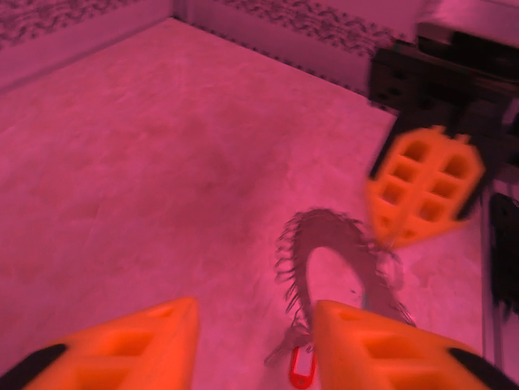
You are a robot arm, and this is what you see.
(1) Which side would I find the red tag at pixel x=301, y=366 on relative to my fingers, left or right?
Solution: Right
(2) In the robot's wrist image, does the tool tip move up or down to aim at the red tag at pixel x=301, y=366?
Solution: Down
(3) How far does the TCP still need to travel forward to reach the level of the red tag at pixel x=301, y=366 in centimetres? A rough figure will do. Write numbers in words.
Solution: Thirteen centimetres
